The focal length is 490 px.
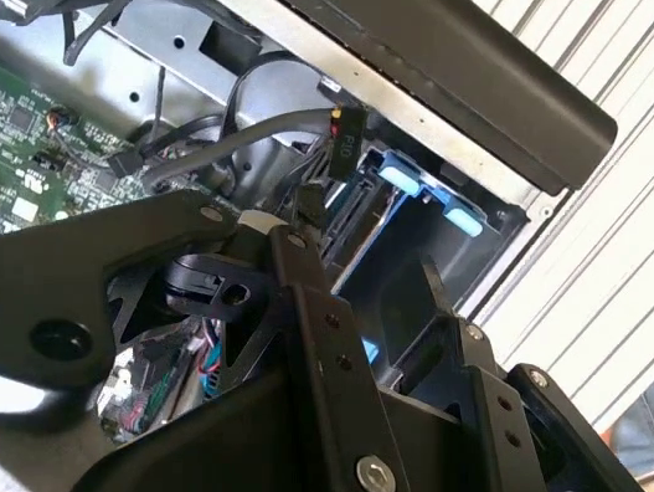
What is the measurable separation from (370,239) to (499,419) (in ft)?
0.416

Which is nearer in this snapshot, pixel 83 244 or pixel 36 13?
pixel 83 244

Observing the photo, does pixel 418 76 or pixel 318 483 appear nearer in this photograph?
pixel 318 483

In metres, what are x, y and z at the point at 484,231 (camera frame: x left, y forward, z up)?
(-0.068, 0.211, 0.006)

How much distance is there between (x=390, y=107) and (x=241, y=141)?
0.175 ft

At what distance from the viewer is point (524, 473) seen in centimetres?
7.6

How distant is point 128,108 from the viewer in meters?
0.321

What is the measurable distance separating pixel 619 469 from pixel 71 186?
12.99 inches

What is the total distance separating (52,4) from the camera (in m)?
0.191

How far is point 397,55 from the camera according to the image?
166 millimetres

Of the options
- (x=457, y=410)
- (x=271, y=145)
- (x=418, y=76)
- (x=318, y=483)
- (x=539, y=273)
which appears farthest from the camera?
(x=539, y=273)

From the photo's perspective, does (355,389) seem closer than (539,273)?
Yes

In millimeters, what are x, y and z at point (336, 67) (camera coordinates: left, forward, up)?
(-3, 167, 60)

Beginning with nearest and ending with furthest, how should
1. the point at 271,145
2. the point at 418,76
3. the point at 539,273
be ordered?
1. the point at 418,76
2. the point at 271,145
3. the point at 539,273

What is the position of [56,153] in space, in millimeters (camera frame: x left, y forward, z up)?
(171, 315, 58)

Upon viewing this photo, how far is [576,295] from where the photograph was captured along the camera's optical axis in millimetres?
391

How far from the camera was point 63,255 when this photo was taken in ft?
0.251

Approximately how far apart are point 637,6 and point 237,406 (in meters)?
0.381

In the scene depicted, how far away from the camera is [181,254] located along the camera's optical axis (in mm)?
96

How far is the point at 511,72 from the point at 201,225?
0.413 ft

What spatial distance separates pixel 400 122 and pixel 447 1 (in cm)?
4.1

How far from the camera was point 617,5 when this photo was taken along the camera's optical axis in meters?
0.324

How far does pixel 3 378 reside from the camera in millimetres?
56
